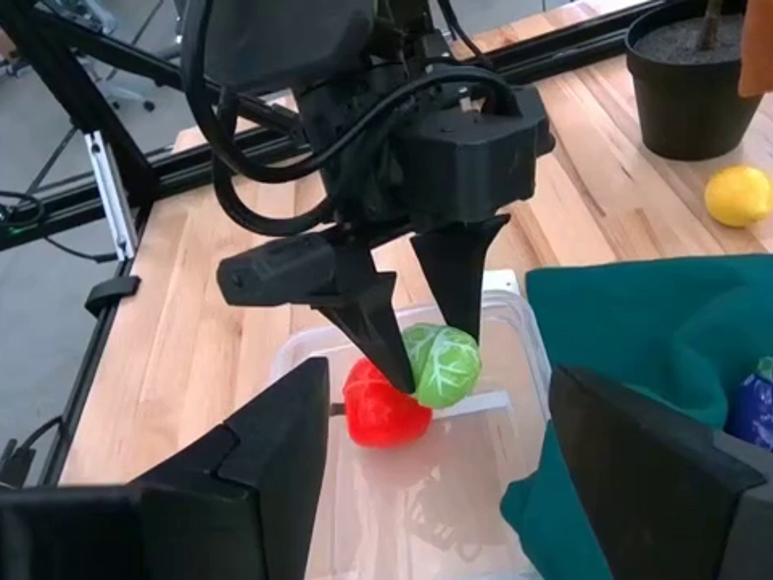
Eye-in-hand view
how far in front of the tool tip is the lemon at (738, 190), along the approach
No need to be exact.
29 centimeters.
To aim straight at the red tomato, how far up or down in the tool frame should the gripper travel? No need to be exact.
Down 13 centimeters.
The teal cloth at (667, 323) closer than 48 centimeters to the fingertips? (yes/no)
Yes.
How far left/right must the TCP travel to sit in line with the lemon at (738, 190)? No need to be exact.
Right 25 centimeters.
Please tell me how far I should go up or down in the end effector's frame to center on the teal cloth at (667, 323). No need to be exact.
Down 9 centimeters.
